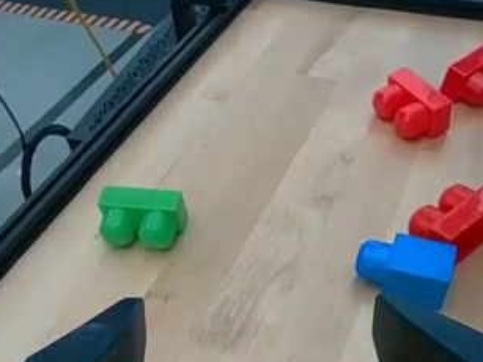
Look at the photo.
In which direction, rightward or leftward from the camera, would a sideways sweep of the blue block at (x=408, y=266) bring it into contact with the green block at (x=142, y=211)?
leftward

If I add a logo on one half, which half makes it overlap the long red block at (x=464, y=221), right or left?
right

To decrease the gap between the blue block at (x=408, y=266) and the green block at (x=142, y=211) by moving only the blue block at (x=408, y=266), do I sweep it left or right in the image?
left

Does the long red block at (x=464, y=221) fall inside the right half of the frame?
yes

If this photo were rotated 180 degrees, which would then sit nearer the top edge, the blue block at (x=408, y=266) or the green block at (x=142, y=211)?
the blue block

